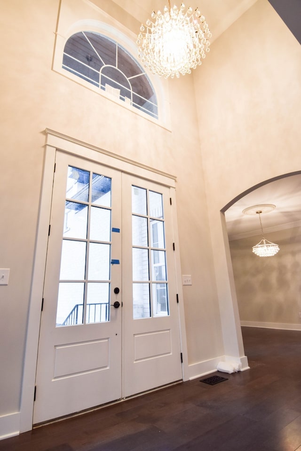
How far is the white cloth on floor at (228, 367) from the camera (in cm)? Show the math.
Endpoints: (216, 365), (240, 368)
Real size ~ 32.0 cm
Apparent size = sqrt((240 - 216)**2 + (368 - 365)**2) = 24 px
Focal length ~ 240 px
Depth = focal length * real size / apparent size = 240 * 32.0 / 24 = 320.0 cm
